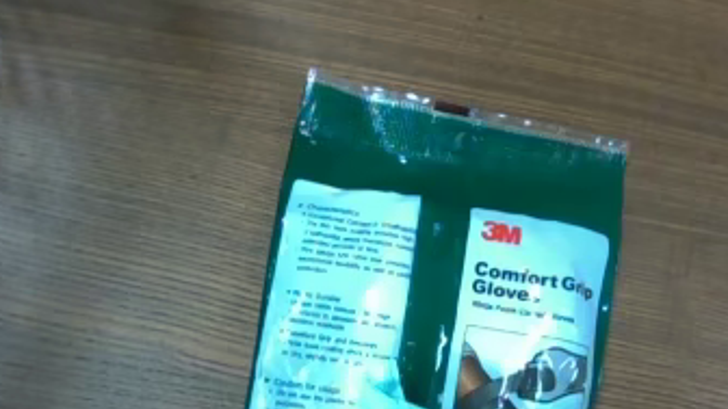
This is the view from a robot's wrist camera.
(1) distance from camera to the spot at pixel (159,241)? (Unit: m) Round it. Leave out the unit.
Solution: 0.28
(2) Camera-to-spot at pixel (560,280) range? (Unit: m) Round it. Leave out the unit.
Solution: 0.27
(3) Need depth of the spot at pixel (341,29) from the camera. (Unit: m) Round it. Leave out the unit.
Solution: 0.31
